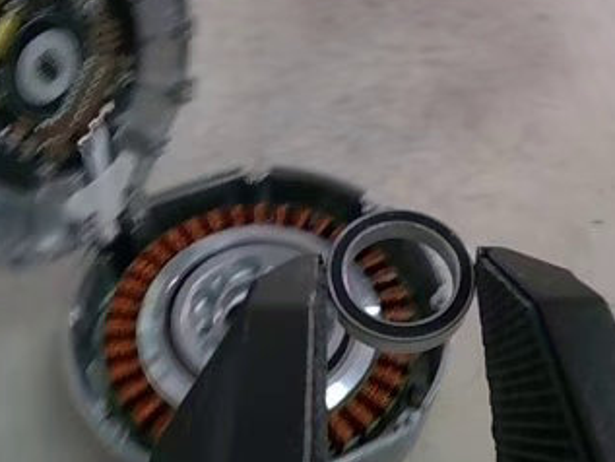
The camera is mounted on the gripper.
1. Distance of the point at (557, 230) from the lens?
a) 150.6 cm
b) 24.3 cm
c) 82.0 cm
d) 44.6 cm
b) 24.3 cm
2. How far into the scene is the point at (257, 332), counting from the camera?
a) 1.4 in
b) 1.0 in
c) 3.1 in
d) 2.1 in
c) 3.1 in
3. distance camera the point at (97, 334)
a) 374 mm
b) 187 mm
b) 187 mm
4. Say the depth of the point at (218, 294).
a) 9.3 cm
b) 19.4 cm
b) 19.4 cm
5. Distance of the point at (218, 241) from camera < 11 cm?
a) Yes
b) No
b) No
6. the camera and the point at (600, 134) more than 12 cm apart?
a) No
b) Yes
b) Yes
